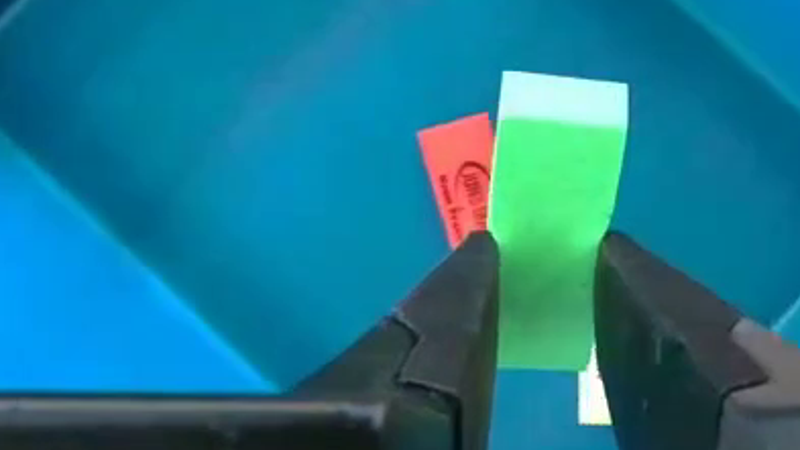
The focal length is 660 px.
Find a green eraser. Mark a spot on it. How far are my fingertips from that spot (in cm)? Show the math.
Where the fingertips would meet: pixel (554, 265), depth ≈ 11.0 cm
Green eraser: pixel (562, 115), depth ≈ 9.1 cm
Forward = object depth - fingertip depth = 9.1 - 11.0 = -1.9 cm
Right of the fingertips ≈ 0.0 cm
Down from the fingertips ≈ -2.4 cm
Distance = sqrt(forward^2 + right^2 + down^2) = sqrt((-1.9)^2 + 0.0^2 + (-2.4)^2) = 3.1 cm
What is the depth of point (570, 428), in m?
0.193
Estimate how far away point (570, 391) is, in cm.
19.3
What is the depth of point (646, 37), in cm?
19.8
